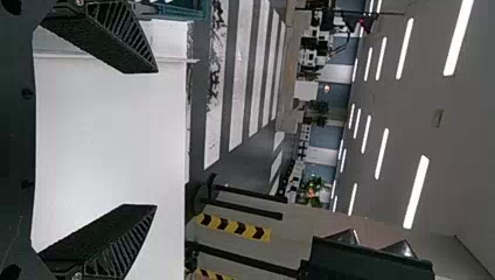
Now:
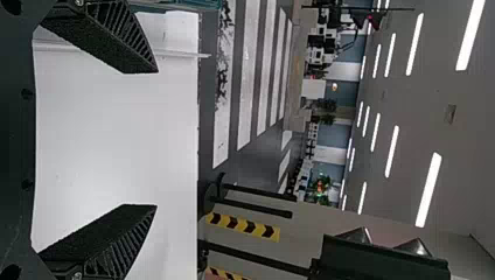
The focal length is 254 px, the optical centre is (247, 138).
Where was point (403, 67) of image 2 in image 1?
[393, 70]
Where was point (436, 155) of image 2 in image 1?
[423, 158]
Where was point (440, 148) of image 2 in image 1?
[428, 151]
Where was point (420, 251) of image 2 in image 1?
[407, 252]
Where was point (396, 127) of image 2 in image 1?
[386, 130]
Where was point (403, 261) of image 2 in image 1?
[389, 263]
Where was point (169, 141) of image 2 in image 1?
[156, 146]
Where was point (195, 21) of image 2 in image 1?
[183, 29]
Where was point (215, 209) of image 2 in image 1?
[206, 210]
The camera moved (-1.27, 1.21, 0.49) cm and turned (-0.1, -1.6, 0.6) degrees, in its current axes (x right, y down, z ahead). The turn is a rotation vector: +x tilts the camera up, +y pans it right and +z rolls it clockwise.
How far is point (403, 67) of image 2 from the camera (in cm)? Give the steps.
Same point in image 1: (393, 70)
Lens distortion: small
Without the rotation = (393, 70) rotated by (0.1, 1.6, -0.6) degrees = (402, 67)
Disparity in x = 402 - 403 = -1 px, too small to triangulate
Estimated depth: about 604.2 cm
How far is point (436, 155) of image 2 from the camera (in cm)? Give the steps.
Same point in image 1: (423, 158)
Lens distortion: small
Without the rotation = (423, 158) rotated by (0.1, 1.6, -0.6) degrees = (434, 156)
Disparity in x = 434 - 436 = -2 px, too small to triangulate
Estimated depth: about 361.6 cm
